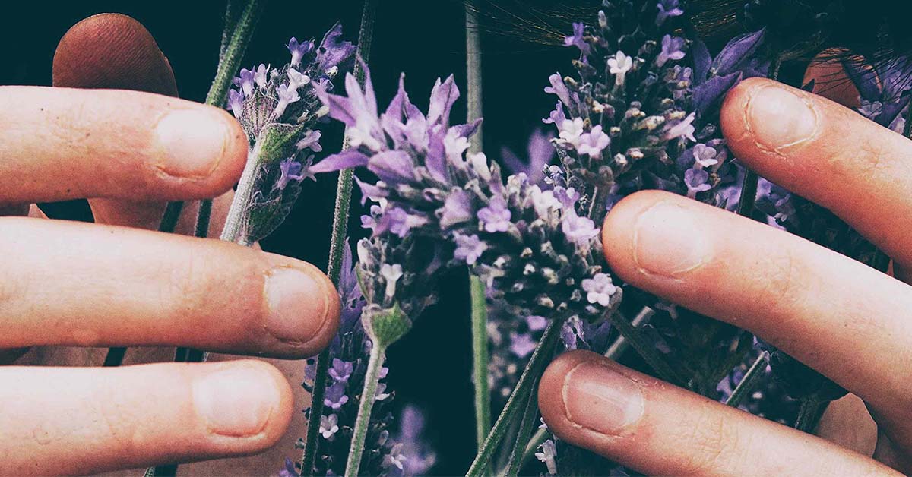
From the lens, the lavender sprig located at x=280, y=133 is about 14 cm away.
From the lens, pixel x=280, y=282 is about 15 cm away.
From the lens, the purple petal located at x=340, y=162 is about 13 cm away.
From the lens, pixel x=64, y=121 is about 14 cm away.
From the lens, pixel x=653, y=7 is about 13 cm away.
From the lens, pixel x=86, y=171 is about 14 cm away.
From the lavender sprig located at x=280, y=133 to the purple petal located at x=340, y=162 it is 2 cm.
The distance from pixel x=653, y=7 to pixel x=86, y=171 is 8 cm.
